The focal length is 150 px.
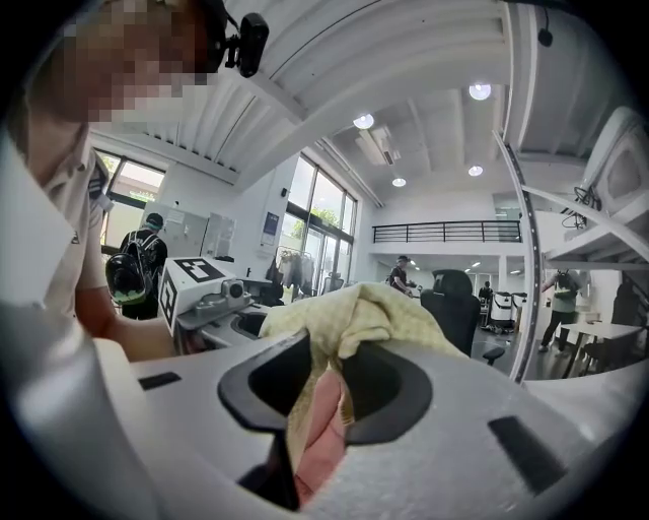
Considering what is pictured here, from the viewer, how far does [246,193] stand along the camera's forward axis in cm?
271.5

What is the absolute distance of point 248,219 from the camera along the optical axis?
109.98 inches

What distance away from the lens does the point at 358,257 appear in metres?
6.13

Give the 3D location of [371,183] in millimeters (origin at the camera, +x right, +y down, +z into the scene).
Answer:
(1995, -3162, 6197)

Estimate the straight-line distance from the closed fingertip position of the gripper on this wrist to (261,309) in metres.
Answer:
0.12

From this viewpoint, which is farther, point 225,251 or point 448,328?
point 225,251

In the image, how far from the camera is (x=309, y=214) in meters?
4.40

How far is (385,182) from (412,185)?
3.925 feet

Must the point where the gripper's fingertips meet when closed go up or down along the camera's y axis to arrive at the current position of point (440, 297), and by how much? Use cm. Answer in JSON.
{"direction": "down", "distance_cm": 23.2}

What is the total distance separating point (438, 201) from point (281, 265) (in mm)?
6347

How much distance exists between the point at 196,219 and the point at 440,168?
7945 millimetres

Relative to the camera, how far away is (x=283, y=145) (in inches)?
57.79

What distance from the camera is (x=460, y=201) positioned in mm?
4632

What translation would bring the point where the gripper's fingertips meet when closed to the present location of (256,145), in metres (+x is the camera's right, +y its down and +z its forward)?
(-0.973, -1.583, 1.646)

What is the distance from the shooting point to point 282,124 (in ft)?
4.63

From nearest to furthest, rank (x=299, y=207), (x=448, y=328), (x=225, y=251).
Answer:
(x=448, y=328) → (x=225, y=251) → (x=299, y=207)

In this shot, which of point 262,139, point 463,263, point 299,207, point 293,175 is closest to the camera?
point 262,139

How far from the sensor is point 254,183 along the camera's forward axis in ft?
7.55

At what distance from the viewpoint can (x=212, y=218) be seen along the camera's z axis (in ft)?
6.35

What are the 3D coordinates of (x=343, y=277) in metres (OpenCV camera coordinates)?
(0.668, 0.878, 5.906)

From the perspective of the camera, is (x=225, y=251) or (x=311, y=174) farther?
(x=311, y=174)

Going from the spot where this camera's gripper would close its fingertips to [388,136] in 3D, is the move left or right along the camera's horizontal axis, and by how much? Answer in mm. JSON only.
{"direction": "right", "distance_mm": 1937}

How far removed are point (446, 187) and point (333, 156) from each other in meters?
4.76

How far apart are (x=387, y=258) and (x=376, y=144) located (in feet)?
15.32

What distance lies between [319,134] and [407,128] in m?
4.45

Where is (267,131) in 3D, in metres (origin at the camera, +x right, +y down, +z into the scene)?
(-0.731, -1.534, 1.515)

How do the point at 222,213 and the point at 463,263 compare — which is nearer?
the point at 222,213
